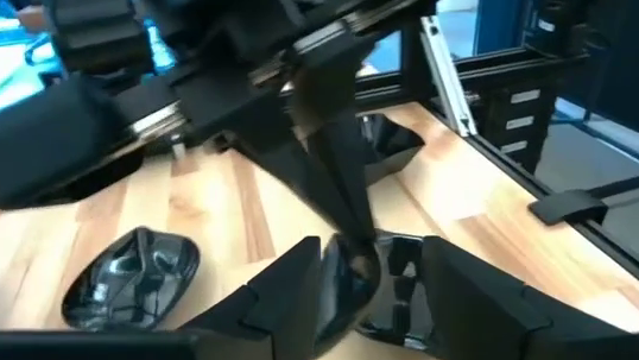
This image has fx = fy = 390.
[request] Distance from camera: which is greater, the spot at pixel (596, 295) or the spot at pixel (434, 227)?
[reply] The spot at pixel (434, 227).
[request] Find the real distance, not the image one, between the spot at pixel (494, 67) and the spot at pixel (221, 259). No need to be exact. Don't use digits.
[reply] Forty-six centimetres.
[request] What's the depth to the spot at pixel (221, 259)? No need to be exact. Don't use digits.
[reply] Thirty-one centimetres.
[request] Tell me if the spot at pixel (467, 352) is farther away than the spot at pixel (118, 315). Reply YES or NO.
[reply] NO.
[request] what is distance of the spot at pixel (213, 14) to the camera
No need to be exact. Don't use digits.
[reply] Thirteen centimetres.
